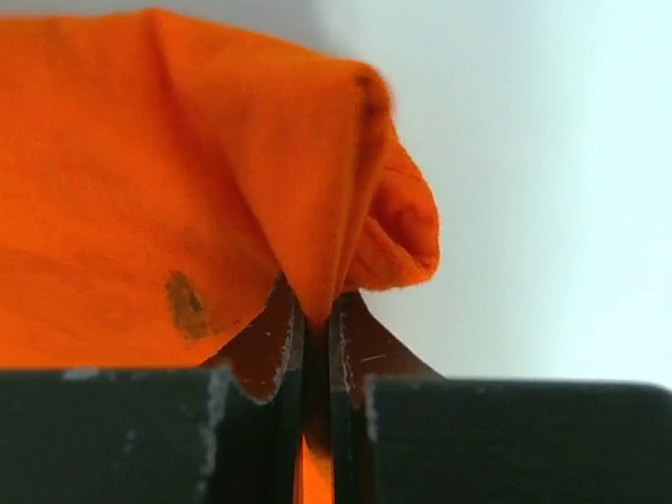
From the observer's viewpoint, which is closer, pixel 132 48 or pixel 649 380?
pixel 132 48

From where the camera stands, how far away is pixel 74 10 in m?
0.16

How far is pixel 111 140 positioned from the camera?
0.539 ft

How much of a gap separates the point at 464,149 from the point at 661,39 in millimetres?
83

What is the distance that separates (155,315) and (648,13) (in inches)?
8.21

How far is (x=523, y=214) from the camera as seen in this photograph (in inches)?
8.01

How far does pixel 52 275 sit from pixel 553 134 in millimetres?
189

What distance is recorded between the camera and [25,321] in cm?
18.4

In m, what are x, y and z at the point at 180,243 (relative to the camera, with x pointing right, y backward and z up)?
(-0.054, -0.177, 0.003)

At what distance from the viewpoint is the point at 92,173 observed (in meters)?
0.17

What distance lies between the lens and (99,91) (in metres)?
0.16

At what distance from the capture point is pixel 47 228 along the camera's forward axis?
0.17 metres

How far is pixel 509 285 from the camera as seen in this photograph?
0.21 m

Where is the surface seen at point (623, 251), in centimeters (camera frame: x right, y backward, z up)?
(11.7, -21.3, 0.0)

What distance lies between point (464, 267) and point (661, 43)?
0.11 metres

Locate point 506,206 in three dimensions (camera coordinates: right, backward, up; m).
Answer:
(0.065, -0.202, 0.017)

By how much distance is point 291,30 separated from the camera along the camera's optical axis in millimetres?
173

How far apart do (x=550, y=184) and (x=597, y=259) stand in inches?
1.55

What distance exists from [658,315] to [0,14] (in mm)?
278
